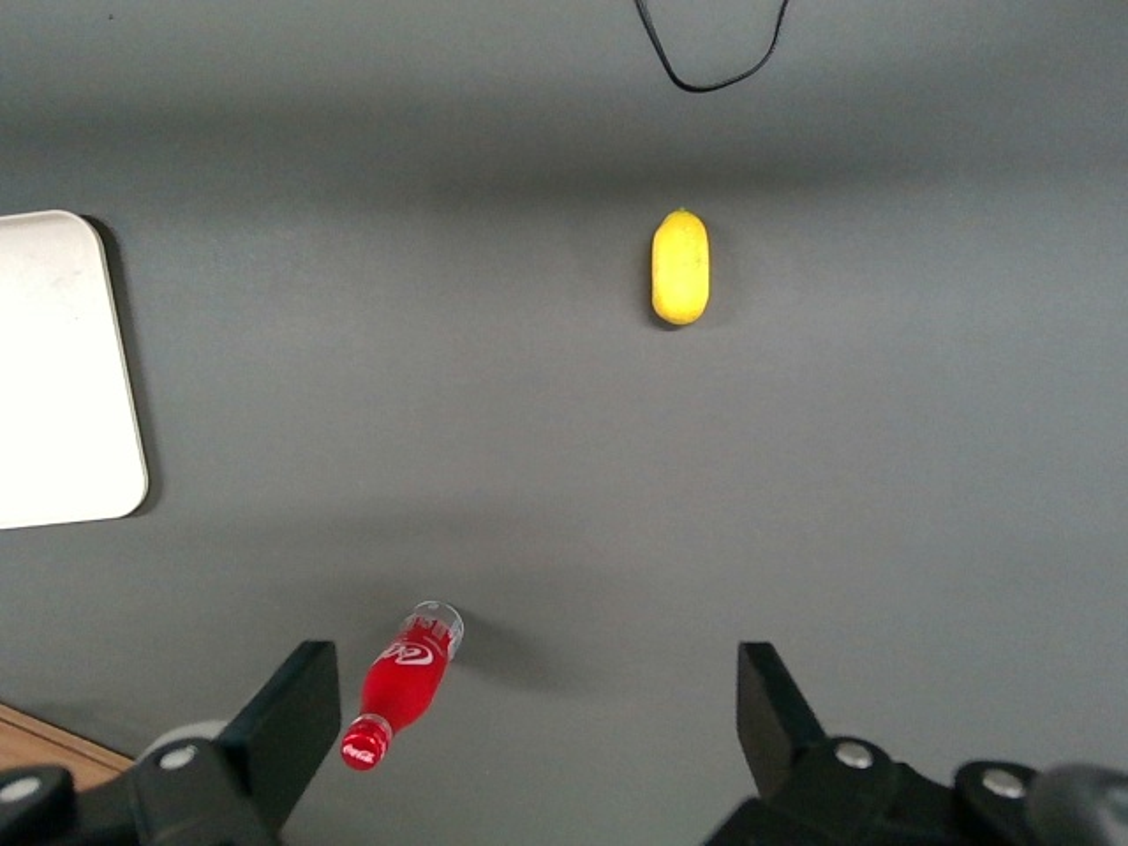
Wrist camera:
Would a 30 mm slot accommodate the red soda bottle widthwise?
No
